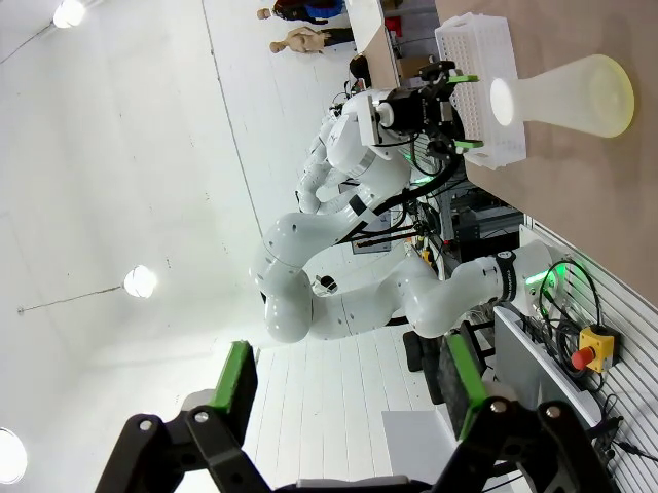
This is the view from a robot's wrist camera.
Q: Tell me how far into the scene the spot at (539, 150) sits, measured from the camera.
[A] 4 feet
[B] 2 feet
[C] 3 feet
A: B
